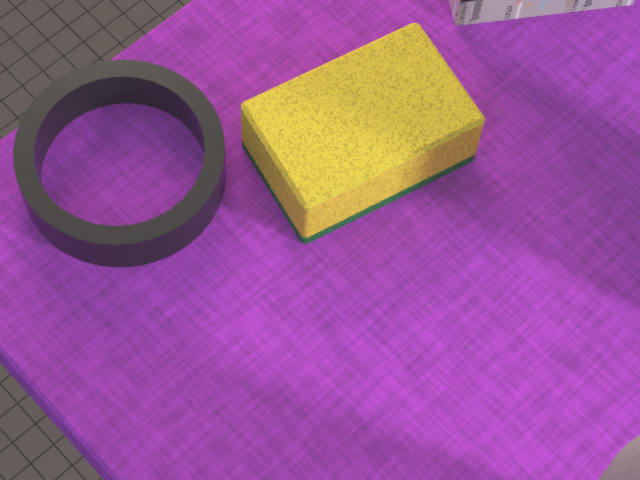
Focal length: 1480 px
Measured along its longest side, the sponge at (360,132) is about 9.9 centimetres.
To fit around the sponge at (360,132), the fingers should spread 7.0 centimetres.
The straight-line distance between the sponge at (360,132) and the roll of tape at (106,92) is 12.4 centimetres.
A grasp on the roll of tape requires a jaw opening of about 9.2 centimetres.
